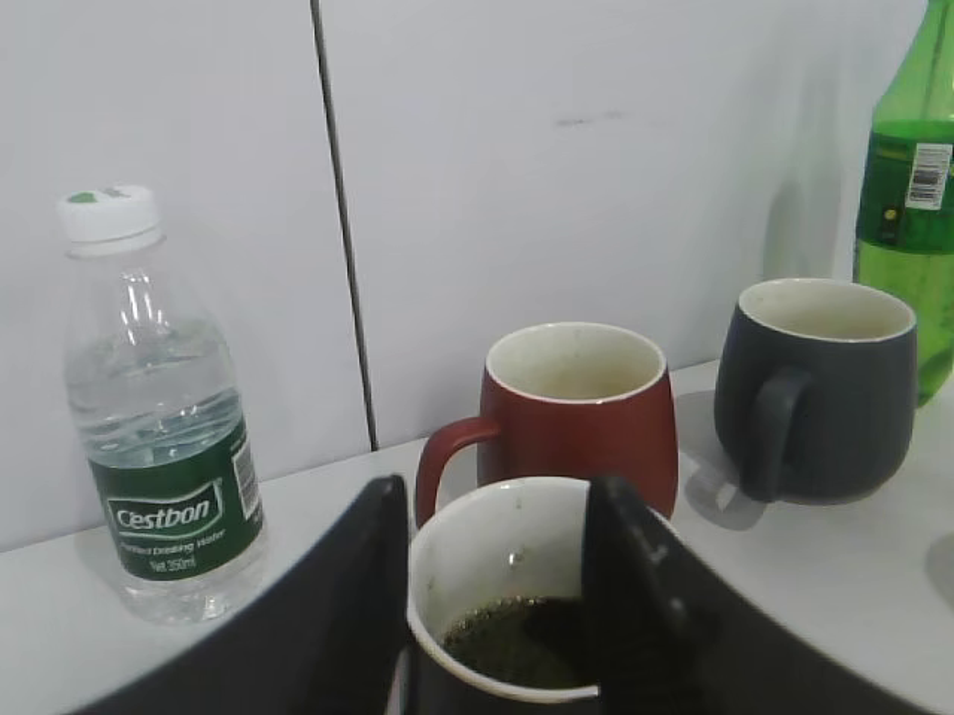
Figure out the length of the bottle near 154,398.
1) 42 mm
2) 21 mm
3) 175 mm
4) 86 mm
3)
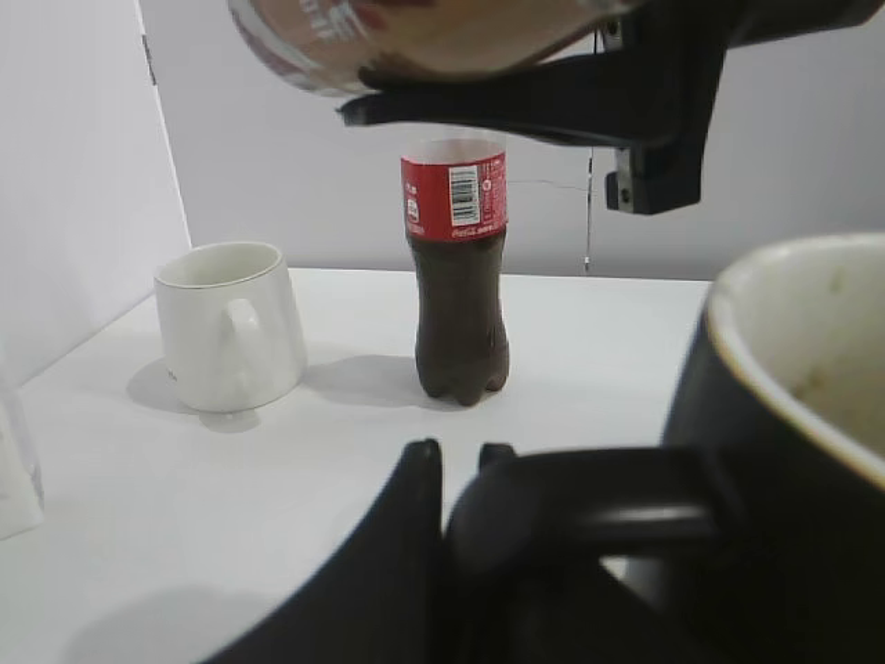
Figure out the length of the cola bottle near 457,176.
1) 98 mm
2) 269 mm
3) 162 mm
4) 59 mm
3)
